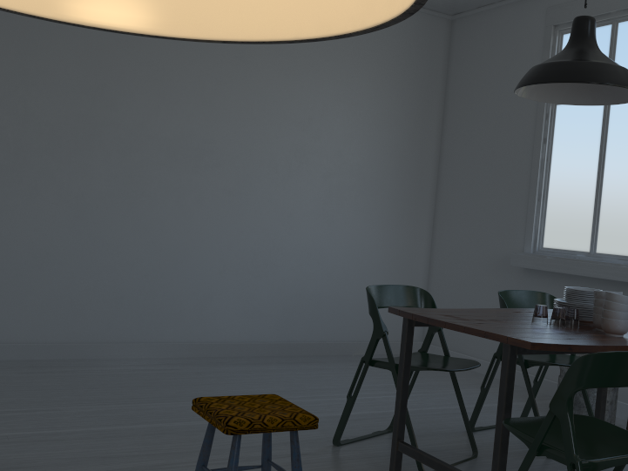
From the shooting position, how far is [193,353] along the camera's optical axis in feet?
23.3

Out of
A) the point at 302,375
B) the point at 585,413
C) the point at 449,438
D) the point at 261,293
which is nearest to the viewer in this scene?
the point at 449,438

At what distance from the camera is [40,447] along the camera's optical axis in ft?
13.8

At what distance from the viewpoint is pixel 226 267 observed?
7245mm

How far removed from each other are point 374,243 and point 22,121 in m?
3.57

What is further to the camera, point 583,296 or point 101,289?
point 101,289

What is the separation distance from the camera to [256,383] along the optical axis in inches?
245

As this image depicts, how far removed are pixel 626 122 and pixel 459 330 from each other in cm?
356

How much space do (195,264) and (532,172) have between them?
321cm

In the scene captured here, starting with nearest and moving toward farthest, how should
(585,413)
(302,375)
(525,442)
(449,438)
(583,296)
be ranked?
(525,442)
(583,296)
(449,438)
(585,413)
(302,375)

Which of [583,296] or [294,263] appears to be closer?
[583,296]

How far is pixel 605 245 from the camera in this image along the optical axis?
6.39m

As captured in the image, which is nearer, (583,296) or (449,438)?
(583,296)

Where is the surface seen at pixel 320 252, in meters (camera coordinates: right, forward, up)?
(0.07, 7.72, -0.17)

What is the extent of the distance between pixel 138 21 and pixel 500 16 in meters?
7.19

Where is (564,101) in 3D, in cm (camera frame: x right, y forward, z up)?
(142, 432, 76)

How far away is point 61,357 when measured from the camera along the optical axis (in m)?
6.55

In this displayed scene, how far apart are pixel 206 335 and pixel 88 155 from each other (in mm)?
1941

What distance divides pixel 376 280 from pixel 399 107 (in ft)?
6.00

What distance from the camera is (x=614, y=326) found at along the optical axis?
3.73 m

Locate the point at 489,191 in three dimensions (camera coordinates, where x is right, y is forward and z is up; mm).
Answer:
(1742, 7595, 440)

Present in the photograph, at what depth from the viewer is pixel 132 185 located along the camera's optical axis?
6775mm

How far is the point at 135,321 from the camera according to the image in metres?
6.86
